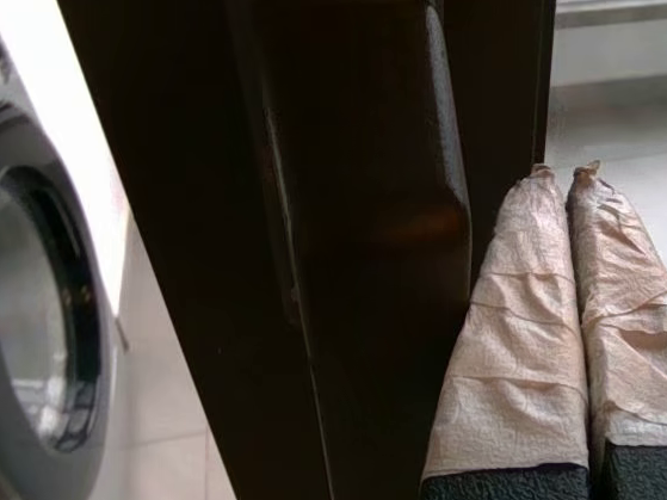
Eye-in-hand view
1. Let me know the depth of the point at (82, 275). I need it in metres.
Maybe 1.1 meters.
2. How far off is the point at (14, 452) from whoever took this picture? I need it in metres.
Close to 0.9 meters.
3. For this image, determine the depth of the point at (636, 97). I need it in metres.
Depth: 2.2 meters.
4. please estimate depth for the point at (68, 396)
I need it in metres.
I'd estimate 1.1 meters.
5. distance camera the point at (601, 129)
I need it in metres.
Looks like 2.1 meters.
